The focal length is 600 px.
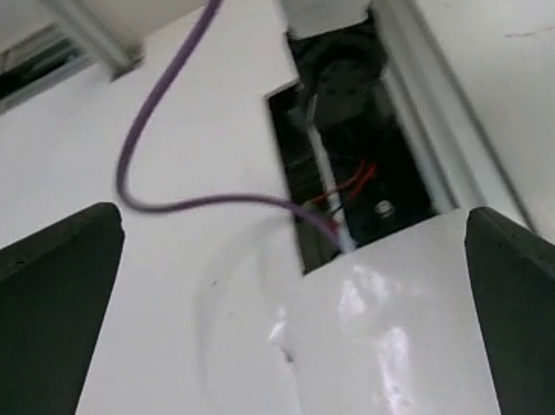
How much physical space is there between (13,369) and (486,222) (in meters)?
0.097

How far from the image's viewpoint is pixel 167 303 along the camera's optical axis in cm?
53.0

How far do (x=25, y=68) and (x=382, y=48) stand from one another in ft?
2.194

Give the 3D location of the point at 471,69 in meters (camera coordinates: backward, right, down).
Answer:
(-0.498, 0.166, -0.118)

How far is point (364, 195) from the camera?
47.5cm

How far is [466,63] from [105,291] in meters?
0.436

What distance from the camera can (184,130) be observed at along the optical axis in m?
0.630

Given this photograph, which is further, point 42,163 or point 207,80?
point 42,163

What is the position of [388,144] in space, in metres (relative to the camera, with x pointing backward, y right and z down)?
(-0.483, 0.090, -0.051)

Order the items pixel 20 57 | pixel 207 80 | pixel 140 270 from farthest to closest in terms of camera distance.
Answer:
pixel 20 57, pixel 207 80, pixel 140 270

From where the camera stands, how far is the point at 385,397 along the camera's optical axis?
400 mm

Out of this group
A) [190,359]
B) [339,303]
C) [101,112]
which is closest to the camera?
[339,303]

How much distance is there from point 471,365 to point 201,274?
0.784 feet

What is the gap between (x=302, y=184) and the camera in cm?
52.2

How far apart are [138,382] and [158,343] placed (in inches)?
1.27

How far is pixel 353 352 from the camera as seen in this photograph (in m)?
0.425

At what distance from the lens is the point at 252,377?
0.457 m

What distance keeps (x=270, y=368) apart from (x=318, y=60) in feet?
0.735

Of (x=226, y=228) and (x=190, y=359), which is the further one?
(x=226, y=228)

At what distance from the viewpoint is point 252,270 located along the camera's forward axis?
503 mm

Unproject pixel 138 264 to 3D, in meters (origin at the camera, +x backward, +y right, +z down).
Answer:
(-0.569, -0.126, 0.051)

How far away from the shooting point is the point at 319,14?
365 millimetres

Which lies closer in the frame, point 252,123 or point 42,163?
point 252,123
